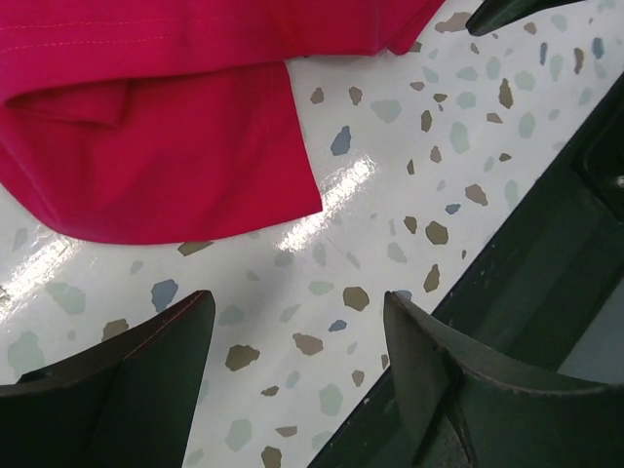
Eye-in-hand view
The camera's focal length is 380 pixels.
Camera distance of pixel (151, 144)? Round it. Reply in plain English.
Approximately 18 centimeters.
Pixel (274, 303) is how far from the camera? Round it. Reply in plain English.
Approximately 22 centimeters.
From the camera's point of view, is pixel (22, 292) more than 30 centimeters away? Answer yes or no.
no
